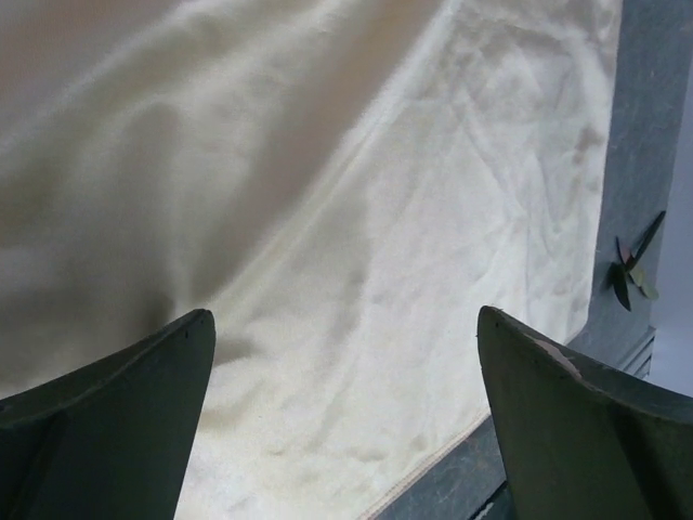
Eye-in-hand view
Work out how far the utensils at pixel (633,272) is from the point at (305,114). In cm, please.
48.8

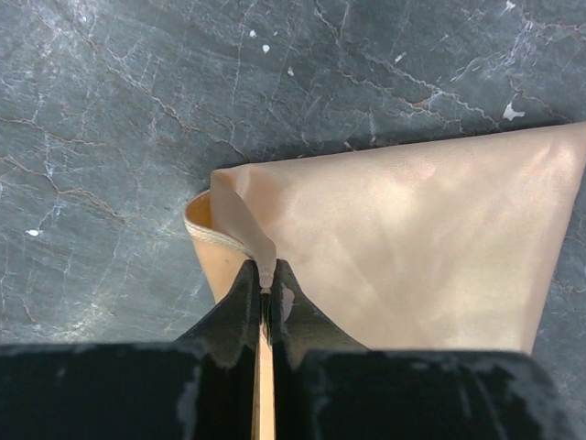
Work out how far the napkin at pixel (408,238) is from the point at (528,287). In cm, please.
8.8

